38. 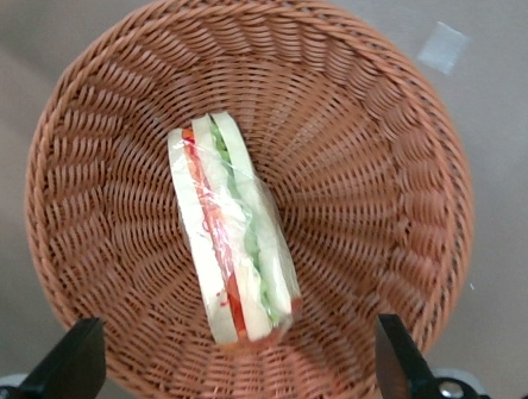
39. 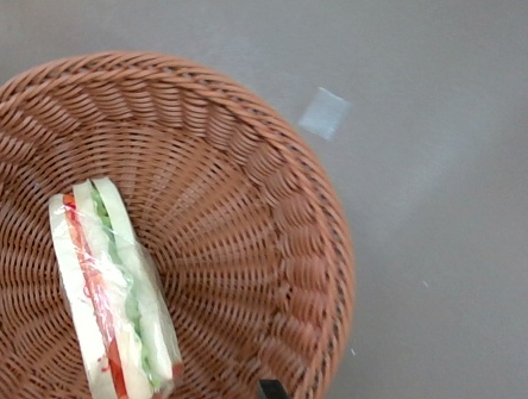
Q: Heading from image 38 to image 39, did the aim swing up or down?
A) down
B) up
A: B
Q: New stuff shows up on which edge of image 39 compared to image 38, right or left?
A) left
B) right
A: B
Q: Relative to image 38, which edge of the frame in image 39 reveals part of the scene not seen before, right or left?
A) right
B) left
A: A
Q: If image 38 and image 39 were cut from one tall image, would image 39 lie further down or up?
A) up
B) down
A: A
